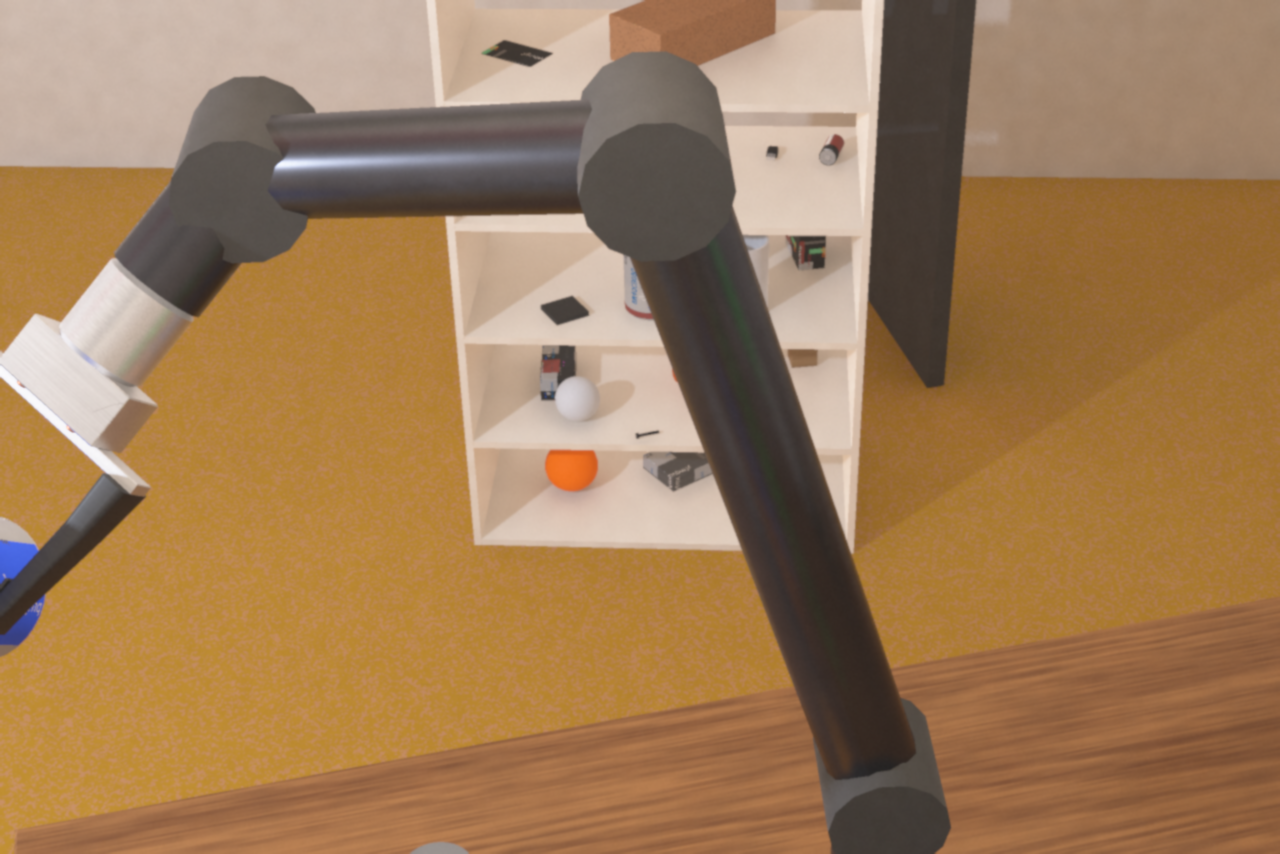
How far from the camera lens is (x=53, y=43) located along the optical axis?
152.08 inches

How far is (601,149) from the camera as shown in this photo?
2.503ft

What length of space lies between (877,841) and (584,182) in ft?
1.347

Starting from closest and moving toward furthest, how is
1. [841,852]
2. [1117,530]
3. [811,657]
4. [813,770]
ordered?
[811,657]
[841,852]
[813,770]
[1117,530]

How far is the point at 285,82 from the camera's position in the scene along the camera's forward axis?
3.880 meters

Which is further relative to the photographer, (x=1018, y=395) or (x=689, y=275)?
(x=1018, y=395)

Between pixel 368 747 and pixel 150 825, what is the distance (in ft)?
4.553

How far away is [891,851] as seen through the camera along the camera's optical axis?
100.0 centimetres

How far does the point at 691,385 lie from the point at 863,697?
0.204 metres

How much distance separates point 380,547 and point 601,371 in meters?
0.434

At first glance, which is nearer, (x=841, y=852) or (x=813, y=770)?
(x=841, y=852)

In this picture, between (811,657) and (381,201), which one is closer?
(381,201)

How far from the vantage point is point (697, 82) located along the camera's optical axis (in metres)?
0.802

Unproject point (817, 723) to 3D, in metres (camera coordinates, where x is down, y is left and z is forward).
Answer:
(0.149, -0.089, 0.971)

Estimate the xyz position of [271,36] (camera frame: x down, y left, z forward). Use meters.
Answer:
(-0.775, 0.732, 3.825)

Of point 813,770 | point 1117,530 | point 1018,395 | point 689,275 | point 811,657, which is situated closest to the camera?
point 689,275

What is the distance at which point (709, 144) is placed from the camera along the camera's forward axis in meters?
0.764

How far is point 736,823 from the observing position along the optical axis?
3.963ft

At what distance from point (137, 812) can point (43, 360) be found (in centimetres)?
43.2

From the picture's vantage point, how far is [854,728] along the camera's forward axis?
3.157 ft

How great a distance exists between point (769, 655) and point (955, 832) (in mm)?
1531

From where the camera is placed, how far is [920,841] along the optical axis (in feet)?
3.268

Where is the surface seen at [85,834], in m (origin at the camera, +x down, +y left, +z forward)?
(0.256, 0.349, 1.211)
